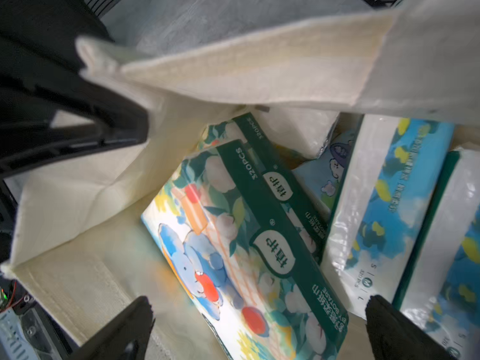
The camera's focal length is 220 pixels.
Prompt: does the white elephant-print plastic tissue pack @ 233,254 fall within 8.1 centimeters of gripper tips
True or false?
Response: true

